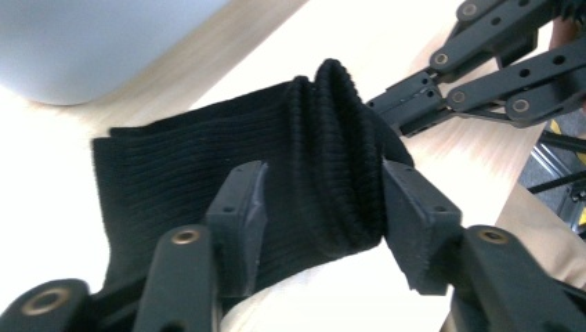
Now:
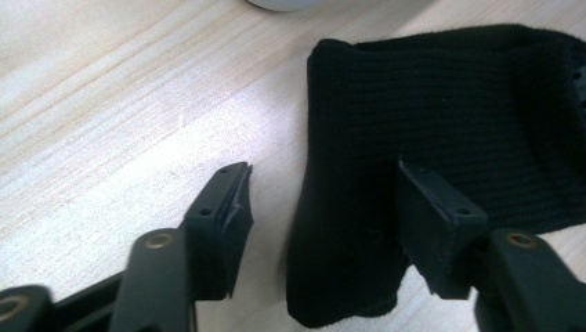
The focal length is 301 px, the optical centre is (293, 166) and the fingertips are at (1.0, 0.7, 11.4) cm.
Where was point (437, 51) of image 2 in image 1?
[216, 121]
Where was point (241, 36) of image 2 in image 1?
[38, 132]
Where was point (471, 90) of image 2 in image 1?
[257, 149]
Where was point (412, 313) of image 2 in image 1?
out of view
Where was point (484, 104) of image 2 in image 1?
[271, 158]
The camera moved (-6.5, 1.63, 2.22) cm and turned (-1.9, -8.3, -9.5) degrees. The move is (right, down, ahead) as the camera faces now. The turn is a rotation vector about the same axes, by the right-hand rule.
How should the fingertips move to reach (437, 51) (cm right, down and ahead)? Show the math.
Same point in image 1: (216, 121)
Lens distortion: small
Corrected for the turn = (216, 121) rotated by (1.9, 8.3, 9.5) degrees = (270, 104)
Parallax in x = 270 - 437 = -167 px
Pixels from centre = 270 - 293 = -23 px
Depth = (focal length · move right - pixels from centre · move ahead) / parallax = (301 · (-6.5) - (-23) · 2.22) / (-167) = (-1956.5 - (-51.06)) / (-167) = -1905.44 / (-167) = 11.4 cm
Right of the camera = (x - centre x) · depth / focal length = (437 - 293) · 11.4 / 301 = 5.5 cm
Down from the camera = (y - centre y) · depth / focal length = (51 - 166) · 11.4 / 301 = -4.4 cm
From the fingertips = (right, down, depth) - fingertips = (5.5, -4.4, 11.4) - (1.0, 0.7, 11.4) = (4.5, -5.1, 0.0) cm
If I closed now, would that point be between the fingertips? no
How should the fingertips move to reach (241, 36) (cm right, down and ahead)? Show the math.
Same point in image 1: (38, 132)
Lens distortion: small
Corrected for the turn = (38, 132) rotated by (1.9, 8.3, 9.5) degrees = (112, 91)
Parallax in x = 112 - 241 = -129 px
Pixels from centre = 112 - 293 = -181 px
Depth = (focal length · move right - pixels from centre · move ahead) / parallax = (301 · (-6.5) - (-181) · 2.22) / (-129) = (-1956.5 - (-401.82)) / (-129) = -1554.68 / (-129) = 12.1 cm
Right of the camera = (x - centre x) · depth / focal length = (241 - 293) · 12.1 / 301 = -2.1 cm
Down from the camera = (y - centre y) · depth / focal length = (36 - 166) · 12.1 / 301 = -5.2 cm
From the fingertips = (right, down, depth) - fingertips = (-2.1, -5.2, 12.1) - (1.0, 0.7, 11.4) = (-3.1, -5.9, 0.7) cm
If I closed now, would that point be between the fingertips? no
